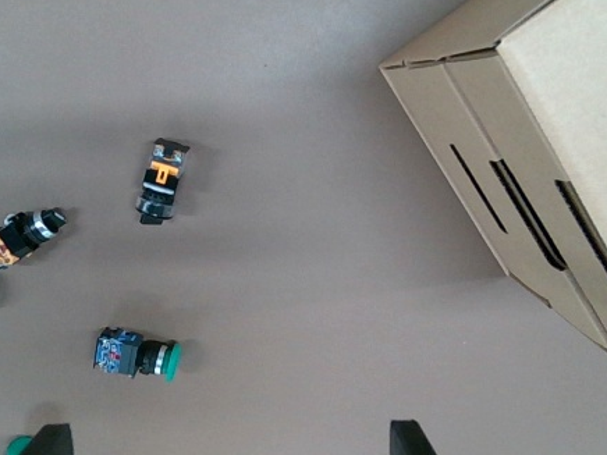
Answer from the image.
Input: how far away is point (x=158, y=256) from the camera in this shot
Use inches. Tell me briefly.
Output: 20.1 in.
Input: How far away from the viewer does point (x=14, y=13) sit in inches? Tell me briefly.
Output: I'd say 17.5 in.
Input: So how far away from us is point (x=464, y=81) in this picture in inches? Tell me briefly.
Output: The depth is 12.1 in.
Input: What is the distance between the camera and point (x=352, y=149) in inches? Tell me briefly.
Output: Close to 19.7 in.
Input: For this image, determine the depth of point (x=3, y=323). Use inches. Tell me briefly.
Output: Point (x=3, y=323) sits about 20.3 in away.
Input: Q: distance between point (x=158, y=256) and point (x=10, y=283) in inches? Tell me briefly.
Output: Roughly 5.8 in.
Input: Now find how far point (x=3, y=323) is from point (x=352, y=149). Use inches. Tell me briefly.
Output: 15.1 in
